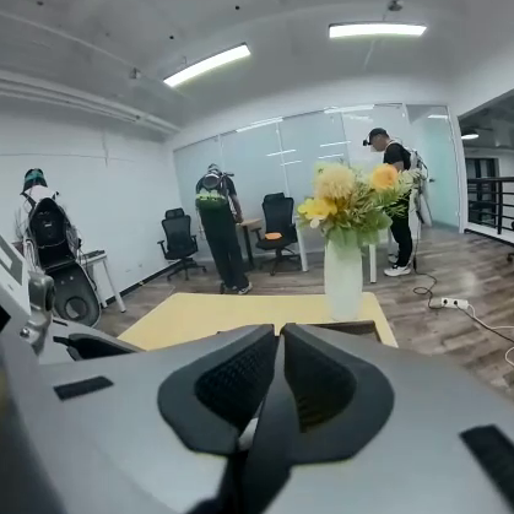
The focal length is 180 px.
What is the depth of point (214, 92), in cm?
286.0
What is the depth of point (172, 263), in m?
3.224
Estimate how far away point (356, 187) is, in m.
0.229
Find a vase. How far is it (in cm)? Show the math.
Position in the image: (341, 261)
Edge pixels: (325, 280), (362, 280)
Size in pixels = 362 - 325 = 37 px
Actual size ~ 6.1 cm
Depth = focal length * actual size / size in pixels = 180 * 6.1 / 37 = 29.7 cm
